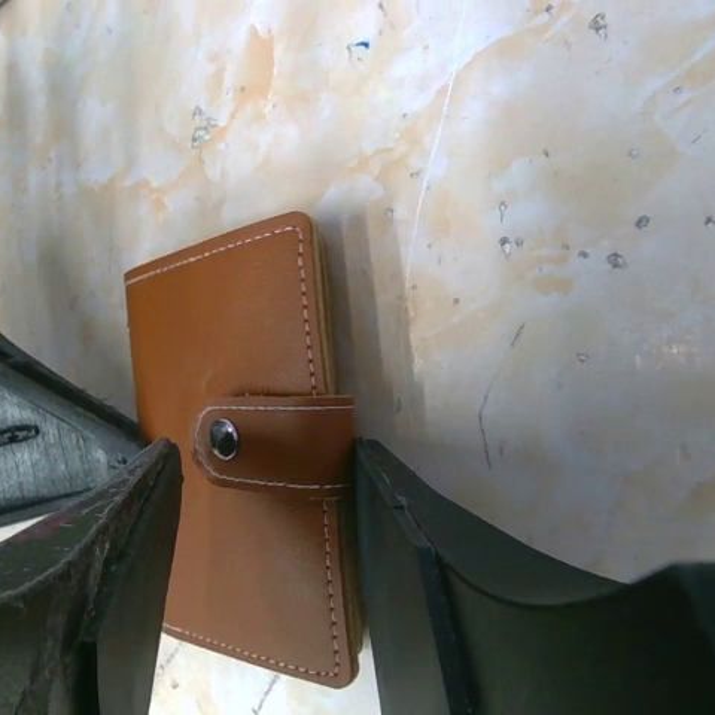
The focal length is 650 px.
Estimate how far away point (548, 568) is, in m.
0.076
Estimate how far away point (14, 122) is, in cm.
26.9
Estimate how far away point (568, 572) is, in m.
0.075
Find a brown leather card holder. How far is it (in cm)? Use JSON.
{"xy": [227, 301], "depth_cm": 16.2}
